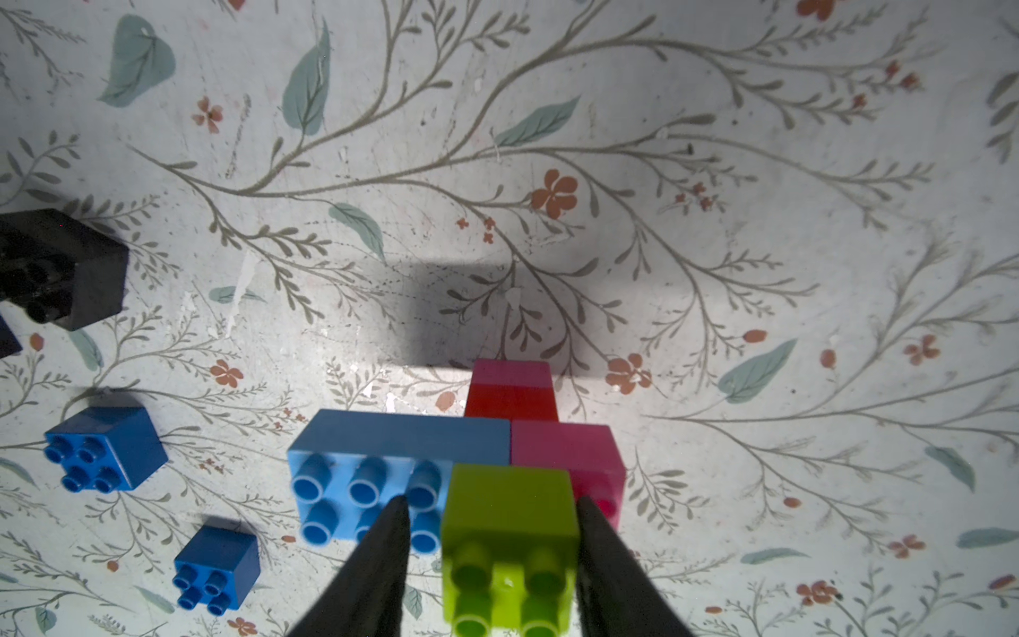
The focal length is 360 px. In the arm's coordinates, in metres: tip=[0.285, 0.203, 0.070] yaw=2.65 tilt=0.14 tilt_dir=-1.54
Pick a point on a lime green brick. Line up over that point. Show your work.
Lime green brick: pixel (510, 513)
Going straight down, the gripper lands at: (497, 515)
Error right in the picture ≈ 0.004 m
Error up in the picture ≈ 0.010 m
Picture right, in the arm's axes = (cos(yaw), sin(yaw)) = (cos(2.65), sin(2.65)) = (-0.882, 0.472)
Picture up, in the arm's axes = (-sin(yaw), cos(yaw)) = (-0.472, -0.882)
Move = error right × picture right + error up × picture up = 0.004 × (-0.882, 0.472) + 0.010 × (-0.472, -0.882) = (-0.008, -0.007) m
Target = tip + move = (0.285, 0.203) + (-0.008, -0.007) = (0.277, 0.196) m
Distance to move = √((-0.008)² + (-0.007)²) = 0.011 m
Already lined up (within 0.02 m)? 0.011 < 0.02, so yes
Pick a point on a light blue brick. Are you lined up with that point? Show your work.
Light blue brick: pixel (359, 491)
Going straight down, the gripper lands at: (497, 515)
Error right in the picture ≈ -0.039 m
Error up in the picture ≈ 0.001 m
Picture right, in the arm's axes = (cos(yaw), sin(yaw)) = (cos(2.65), sin(2.65)) = (-0.882, 0.472)
Picture up, in the arm's axes = (-sin(yaw), cos(yaw)) = (-0.472, -0.882)
Move = error right × picture right + error up × picture up = -0.039 × (-0.882, 0.472) + 0.001 × (-0.472, -0.882) = (0.034, -0.019) m
Target = tip + move = (0.285, 0.203) + (0.034, -0.019) = (0.319, 0.184) m
Distance to move = √(0.034² + (-0.019)²) = 0.039 m
Lined up (within 0.02 m)? 0.039 ≥ 0.02, so no
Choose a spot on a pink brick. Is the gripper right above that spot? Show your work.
Pink brick: pixel (567, 453)
Going straight down, the gripper lands at: (497, 515)
Error right in the picture ≈ 0.020 m
Error up in the picture ≈ 0.007 m
Picture right, in the arm's axes = (cos(yaw), sin(yaw)) = (cos(2.65), sin(2.65)) = (-0.882, 0.472)
Picture up, in the arm's axes = (-sin(yaw), cos(yaw)) = (-0.472, -0.882)
Move = error right × picture right + error up × picture up = 0.020 × (-0.882, 0.472) + 0.007 × (-0.472, -0.882) = (-0.021, 0.003) m
Target = tip + move = (0.285, 0.203) + (-0.021, 0.003) = (0.264, 0.206) m
Distance to move = √((-0.021)² + 0.003²) = 0.021 m
Lined up (within 0.02 m)? 0.021 ≥ 0.02, so no
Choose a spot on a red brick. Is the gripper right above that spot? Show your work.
Red brick: pixel (510, 402)
Going straight down, the gripper lands at: (497, 515)
Error right in the picture ≈ 0.002 m
Error up in the picture ≈ 0.008 m
Picture right, in the arm's axes = (cos(yaw), sin(yaw)) = (cos(2.65), sin(2.65)) = (-0.882, 0.472)
Picture up, in the arm's axes = (-sin(yaw), cos(yaw)) = (-0.472, -0.882)
Move = error right × picture right + error up × picture up = 0.002 × (-0.882, 0.472) + 0.008 × (-0.472, -0.882) = (-0.006, -0.006) m
Target = tip + move = (0.285, 0.203) + (-0.006, -0.006) = (0.279, 0.197) m
Distance to move = √((-0.006)² + (-0.006)²) = 0.008 m
Lined up (within 0.02 m)? 0.008 < 0.02, so yes
